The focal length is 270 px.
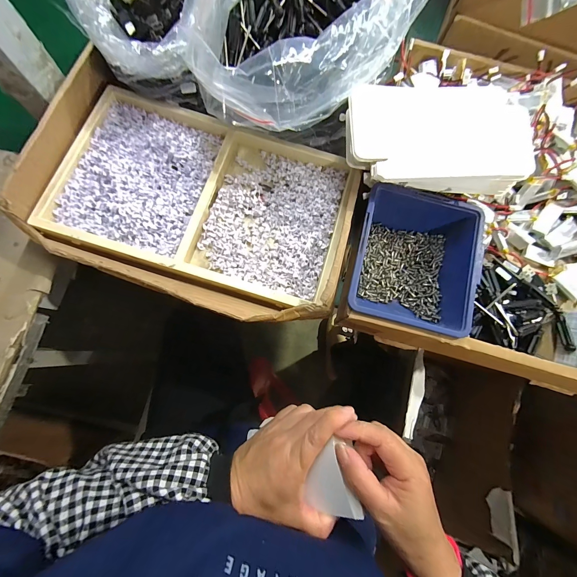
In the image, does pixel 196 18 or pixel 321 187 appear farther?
pixel 321 187

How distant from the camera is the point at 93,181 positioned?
31.2 cm

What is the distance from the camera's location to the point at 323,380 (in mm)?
985

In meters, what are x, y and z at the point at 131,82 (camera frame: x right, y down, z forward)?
(-0.177, -0.233, 0.310)

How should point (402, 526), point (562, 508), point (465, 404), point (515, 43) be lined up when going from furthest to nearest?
1. point (465, 404)
2. point (562, 508)
3. point (515, 43)
4. point (402, 526)

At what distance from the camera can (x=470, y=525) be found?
0.725m

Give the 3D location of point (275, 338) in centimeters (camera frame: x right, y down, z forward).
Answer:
(-4.8, 18.5, 102.3)

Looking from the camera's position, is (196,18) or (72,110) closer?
(196,18)

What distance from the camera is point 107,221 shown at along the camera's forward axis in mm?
298

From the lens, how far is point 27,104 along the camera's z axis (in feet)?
0.970

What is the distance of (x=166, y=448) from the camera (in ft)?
0.877

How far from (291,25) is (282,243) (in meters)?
0.251

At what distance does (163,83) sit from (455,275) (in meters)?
0.387

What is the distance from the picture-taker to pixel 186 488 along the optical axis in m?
0.231

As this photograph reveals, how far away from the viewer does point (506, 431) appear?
67.0 cm

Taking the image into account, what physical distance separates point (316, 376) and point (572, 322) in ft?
2.565

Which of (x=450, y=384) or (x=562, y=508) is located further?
(x=450, y=384)

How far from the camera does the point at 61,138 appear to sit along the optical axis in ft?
0.989

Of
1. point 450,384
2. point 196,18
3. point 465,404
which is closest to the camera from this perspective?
point 196,18

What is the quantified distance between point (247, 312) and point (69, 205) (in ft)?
0.759

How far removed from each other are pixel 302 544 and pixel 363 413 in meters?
0.736

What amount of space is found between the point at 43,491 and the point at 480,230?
46.4 centimetres

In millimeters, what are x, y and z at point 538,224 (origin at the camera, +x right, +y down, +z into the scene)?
(310, -79, 336)
